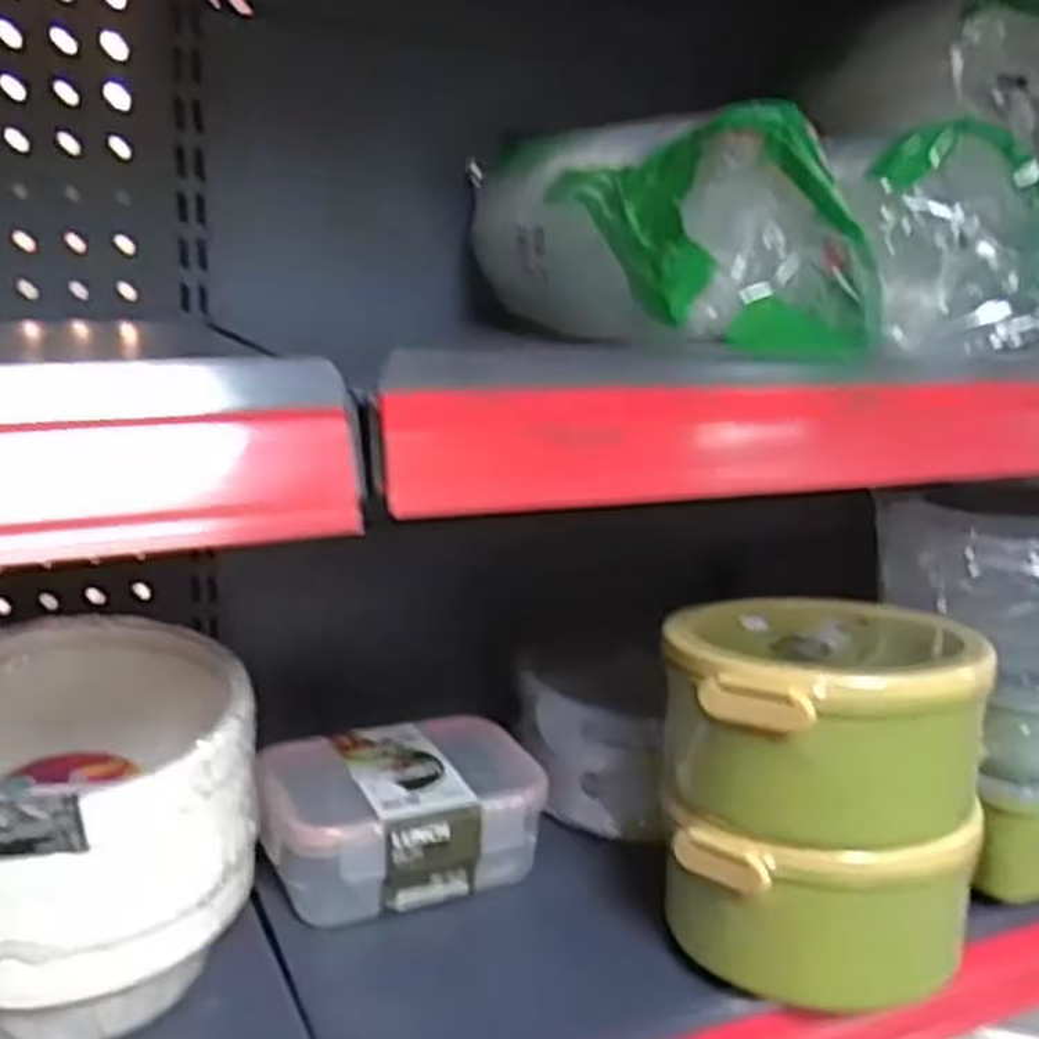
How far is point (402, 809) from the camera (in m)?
0.567
